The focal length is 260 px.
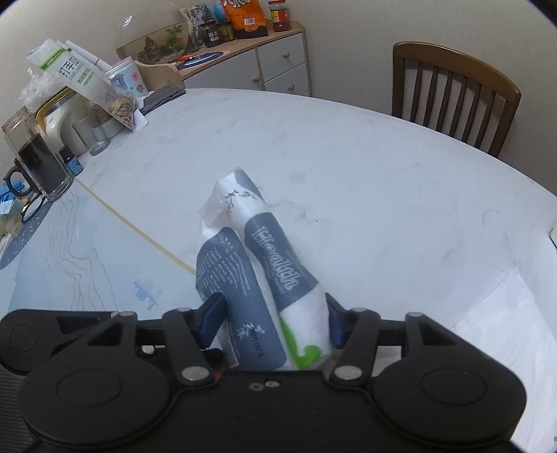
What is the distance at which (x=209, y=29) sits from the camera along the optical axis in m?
0.689

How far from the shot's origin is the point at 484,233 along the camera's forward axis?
179 mm

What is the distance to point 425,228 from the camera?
0.194 m

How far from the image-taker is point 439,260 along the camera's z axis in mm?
175

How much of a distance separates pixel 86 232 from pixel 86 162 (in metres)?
0.228

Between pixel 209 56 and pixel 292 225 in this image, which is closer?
pixel 292 225

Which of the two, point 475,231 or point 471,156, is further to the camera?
point 471,156

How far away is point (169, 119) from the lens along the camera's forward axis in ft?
1.338

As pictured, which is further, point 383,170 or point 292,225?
point 383,170

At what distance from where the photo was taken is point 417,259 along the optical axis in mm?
179

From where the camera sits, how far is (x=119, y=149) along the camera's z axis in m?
0.383

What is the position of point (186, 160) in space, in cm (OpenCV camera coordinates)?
(-11.2, -10.0, 31.0)

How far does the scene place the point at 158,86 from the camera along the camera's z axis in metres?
0.544

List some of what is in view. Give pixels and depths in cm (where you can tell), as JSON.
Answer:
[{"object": "worktop", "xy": [383, 195], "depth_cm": 22.2}, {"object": "fishbowl", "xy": [153, 38], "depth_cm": 56.8}, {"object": "tissue pack", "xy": [258, 265], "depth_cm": 11.9}, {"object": "sideboard", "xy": [279, 66], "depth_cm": 76.0}, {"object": "wooden chair", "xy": [453, 94], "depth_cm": 62.3}, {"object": "small glass", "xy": [94, 136]}]

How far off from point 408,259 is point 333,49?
3.141 feet

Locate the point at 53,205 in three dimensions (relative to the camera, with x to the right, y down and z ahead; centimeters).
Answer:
(-38.5, -5.8, 33.1)

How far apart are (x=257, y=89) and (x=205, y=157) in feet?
1.875

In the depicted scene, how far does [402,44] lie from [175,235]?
87.9cm
